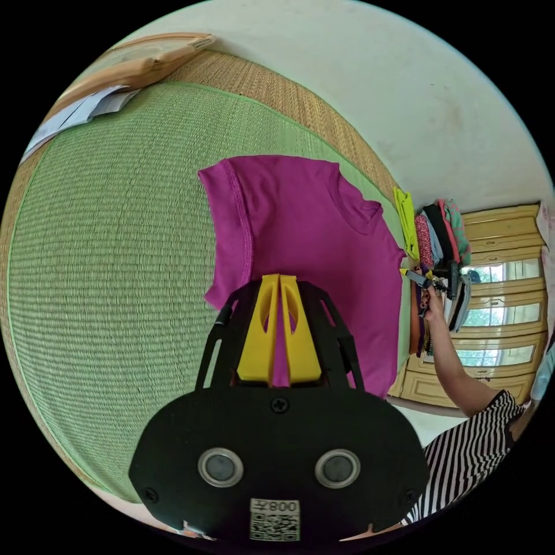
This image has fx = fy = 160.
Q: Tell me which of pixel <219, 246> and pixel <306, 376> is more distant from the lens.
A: pixel <219, 246>
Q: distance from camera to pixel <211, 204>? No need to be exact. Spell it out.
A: eleven centimetres
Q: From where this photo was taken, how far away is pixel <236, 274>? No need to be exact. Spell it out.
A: twelve centimetres
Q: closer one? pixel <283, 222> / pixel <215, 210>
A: pixel <215, 210>
